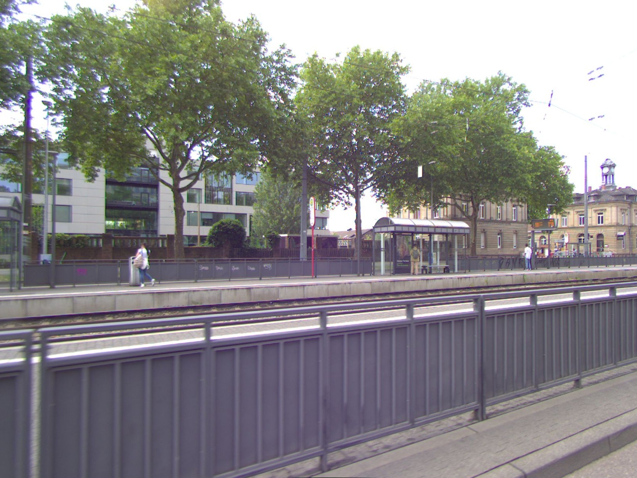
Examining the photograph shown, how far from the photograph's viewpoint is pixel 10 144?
2245 centimetres

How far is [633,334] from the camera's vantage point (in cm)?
434

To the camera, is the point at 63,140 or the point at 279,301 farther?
the point at 63,140

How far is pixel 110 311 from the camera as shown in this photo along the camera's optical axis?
37.1 feet

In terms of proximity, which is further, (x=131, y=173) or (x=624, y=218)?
(x=624, y=218)

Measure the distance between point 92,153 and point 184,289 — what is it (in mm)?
19637

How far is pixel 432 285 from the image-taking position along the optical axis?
17.3 metres

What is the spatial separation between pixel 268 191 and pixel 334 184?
1824 cm

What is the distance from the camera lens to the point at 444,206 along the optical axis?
50.2m

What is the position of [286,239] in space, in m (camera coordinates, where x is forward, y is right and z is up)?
(39.82, -3.22, -0.07)

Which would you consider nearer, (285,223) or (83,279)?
(83,279)

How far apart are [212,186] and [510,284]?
59558mm

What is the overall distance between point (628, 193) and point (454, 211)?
48941 millimetres

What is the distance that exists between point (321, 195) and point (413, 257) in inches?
750

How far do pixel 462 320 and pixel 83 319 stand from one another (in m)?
9.15

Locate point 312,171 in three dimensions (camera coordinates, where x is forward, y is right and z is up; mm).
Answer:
(33440, -489, 5564)

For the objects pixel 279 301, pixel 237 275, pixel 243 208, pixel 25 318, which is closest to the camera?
pixel 25 318

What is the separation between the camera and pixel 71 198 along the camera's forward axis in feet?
195

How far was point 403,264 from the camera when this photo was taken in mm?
21972

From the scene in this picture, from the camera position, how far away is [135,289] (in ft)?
40.9

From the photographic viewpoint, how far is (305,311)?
1121 cm

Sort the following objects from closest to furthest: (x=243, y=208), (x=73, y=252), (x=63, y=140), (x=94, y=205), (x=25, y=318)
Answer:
(x=25, y=318) → (x=63, y=140) → (x=73, y=252) → (x=94, y=205) → (x=243, y=208)

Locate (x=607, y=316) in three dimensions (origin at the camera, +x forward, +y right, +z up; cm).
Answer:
(404, 306, -79)
